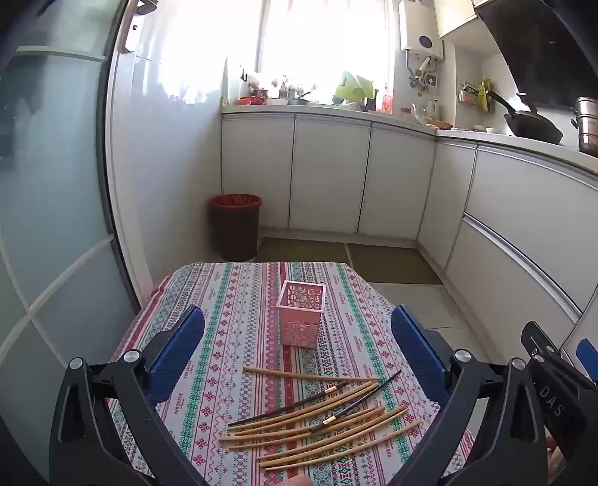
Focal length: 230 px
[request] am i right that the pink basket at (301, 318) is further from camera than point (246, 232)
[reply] no
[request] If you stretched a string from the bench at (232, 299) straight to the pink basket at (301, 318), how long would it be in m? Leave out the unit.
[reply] 0.208
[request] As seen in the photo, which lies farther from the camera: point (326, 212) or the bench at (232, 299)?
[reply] point (326, 212)
